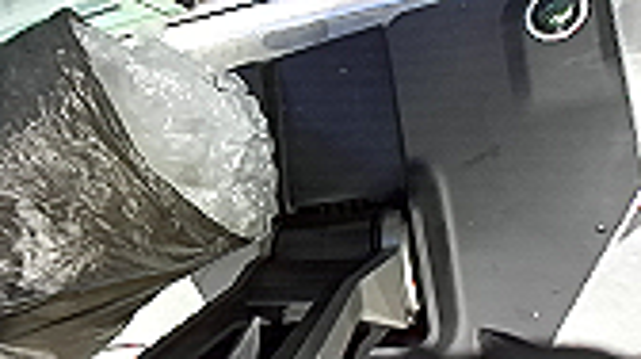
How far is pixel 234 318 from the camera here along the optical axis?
0.926 ft

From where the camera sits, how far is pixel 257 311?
0.300 meters

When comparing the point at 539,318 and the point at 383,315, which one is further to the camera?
the point at 539,318

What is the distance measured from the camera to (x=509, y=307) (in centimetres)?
38.3

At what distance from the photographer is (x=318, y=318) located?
0.736 ft

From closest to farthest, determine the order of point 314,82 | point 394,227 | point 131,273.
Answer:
point 131,273
point 394,227
point 314,82

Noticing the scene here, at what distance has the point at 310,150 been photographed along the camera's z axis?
50.8cm

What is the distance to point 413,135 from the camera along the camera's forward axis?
1.340ft

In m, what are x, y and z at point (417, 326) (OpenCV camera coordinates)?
(0.112, 0.168, 0.391)

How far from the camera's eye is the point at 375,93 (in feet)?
1.472

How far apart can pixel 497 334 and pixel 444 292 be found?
12.78 inches

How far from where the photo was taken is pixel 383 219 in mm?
366

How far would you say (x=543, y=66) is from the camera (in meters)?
0.360

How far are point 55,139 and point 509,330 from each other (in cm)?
46.0

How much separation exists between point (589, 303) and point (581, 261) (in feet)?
0.149

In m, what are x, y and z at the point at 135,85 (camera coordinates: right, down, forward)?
(-0.141, -0.072, 0.265)

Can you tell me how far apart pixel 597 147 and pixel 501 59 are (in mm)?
131

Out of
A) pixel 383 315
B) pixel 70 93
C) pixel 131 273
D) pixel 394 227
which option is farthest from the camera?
pixel 394 227

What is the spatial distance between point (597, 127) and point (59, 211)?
0.479 metres

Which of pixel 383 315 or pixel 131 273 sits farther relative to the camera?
pixel 383 315

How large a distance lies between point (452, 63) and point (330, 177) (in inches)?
8.45

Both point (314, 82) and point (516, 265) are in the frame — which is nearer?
point (516, 265)

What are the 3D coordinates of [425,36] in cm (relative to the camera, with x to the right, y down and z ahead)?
(12.3, -16.6, 39.9)
